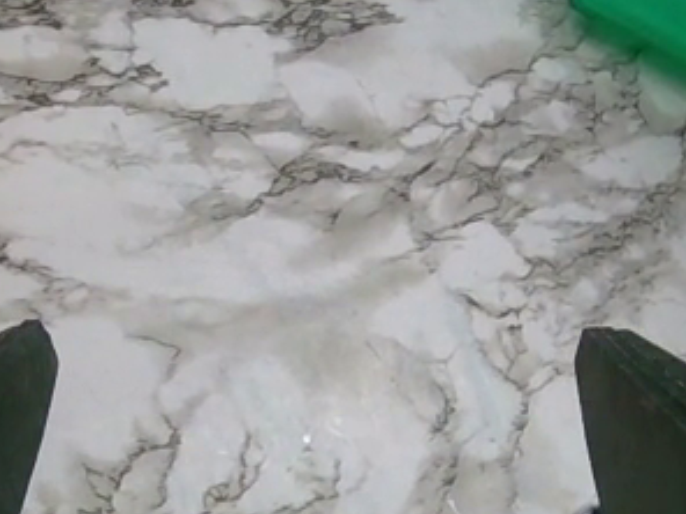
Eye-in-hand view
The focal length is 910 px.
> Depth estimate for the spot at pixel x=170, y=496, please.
0.27 m
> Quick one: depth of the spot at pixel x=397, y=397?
0.32 m
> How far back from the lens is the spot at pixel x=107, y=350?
0.28 m
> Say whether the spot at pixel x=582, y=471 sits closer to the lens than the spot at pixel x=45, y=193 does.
no
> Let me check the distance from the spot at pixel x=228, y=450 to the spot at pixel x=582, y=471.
0.14 m
